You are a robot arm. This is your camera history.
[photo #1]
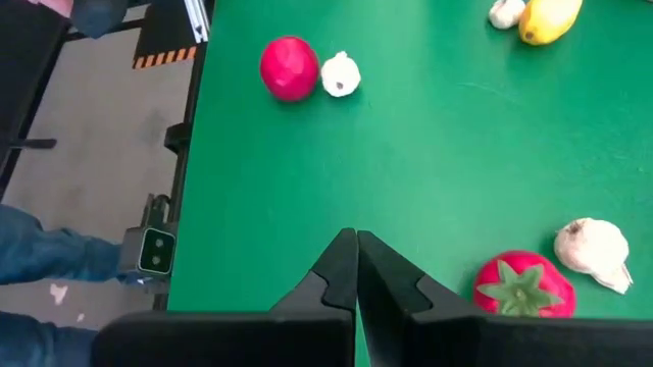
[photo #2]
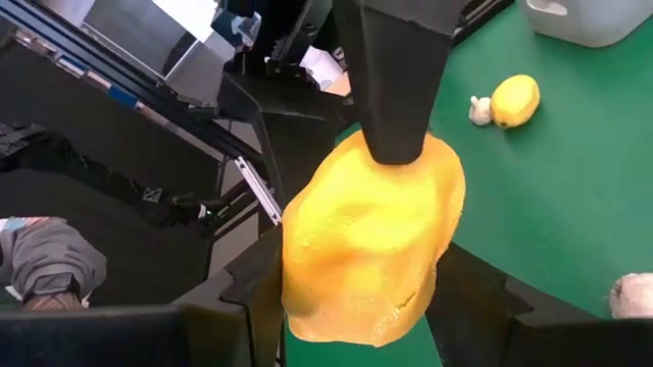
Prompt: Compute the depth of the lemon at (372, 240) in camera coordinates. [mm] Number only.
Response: 80

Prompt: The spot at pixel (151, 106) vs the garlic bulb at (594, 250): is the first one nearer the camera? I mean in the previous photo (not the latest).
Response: No.

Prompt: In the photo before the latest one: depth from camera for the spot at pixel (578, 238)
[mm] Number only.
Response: 251

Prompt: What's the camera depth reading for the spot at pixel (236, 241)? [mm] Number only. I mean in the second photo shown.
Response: 2427

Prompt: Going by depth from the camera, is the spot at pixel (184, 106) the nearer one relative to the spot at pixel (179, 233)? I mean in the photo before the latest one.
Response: No.

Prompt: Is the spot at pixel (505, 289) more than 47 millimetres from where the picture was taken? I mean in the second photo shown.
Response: Yes.

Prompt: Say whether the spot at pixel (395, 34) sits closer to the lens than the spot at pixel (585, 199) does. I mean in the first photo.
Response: No.

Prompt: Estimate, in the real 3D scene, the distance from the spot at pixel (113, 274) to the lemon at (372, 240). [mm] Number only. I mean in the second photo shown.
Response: 2416

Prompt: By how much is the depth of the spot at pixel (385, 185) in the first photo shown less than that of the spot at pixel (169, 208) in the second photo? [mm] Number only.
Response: 395

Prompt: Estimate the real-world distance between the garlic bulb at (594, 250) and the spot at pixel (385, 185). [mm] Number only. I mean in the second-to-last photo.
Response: 176

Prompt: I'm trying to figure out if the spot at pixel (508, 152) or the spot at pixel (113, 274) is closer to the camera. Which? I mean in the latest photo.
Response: spot at pixel (508, 152)

